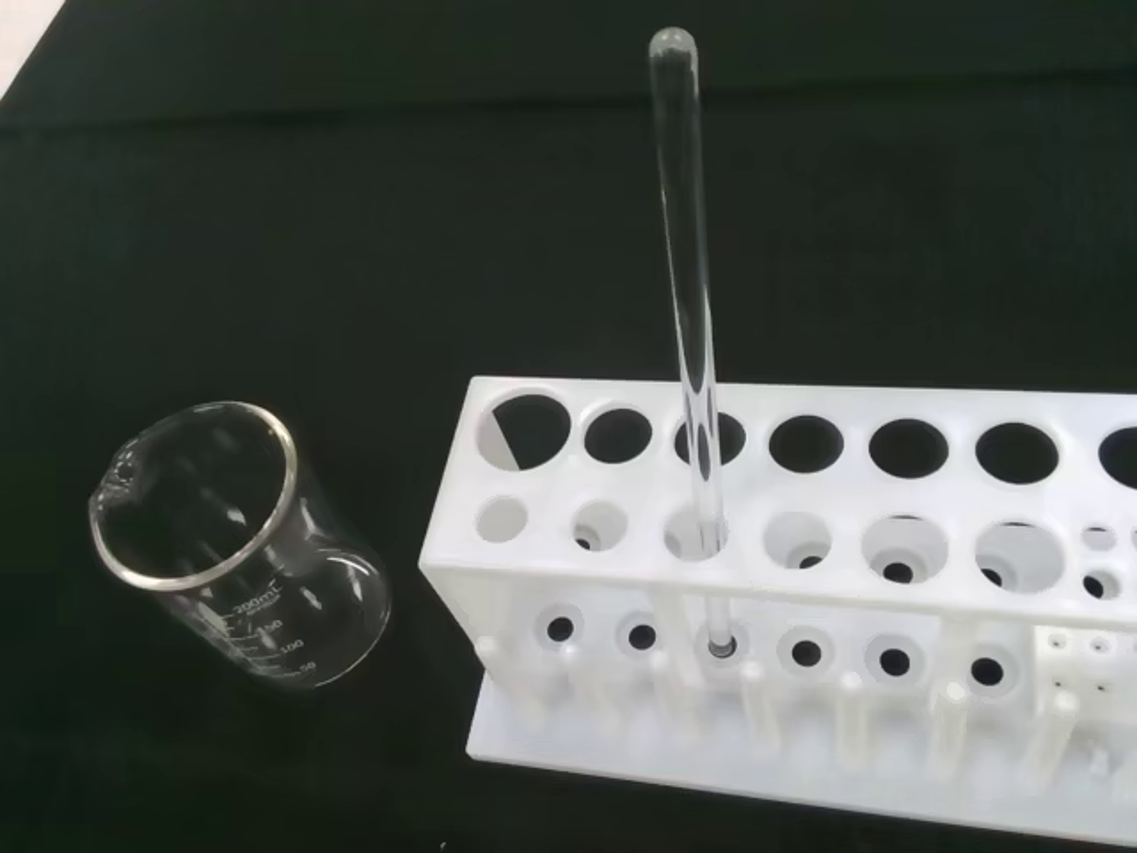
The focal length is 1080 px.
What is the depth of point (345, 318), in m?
0.51
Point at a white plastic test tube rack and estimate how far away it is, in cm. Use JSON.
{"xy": [942, 647], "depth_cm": 30.2}
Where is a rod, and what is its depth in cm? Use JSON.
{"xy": [672, 54], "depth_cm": 17.9}
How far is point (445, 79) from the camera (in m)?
0.59
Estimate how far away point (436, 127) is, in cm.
57.1
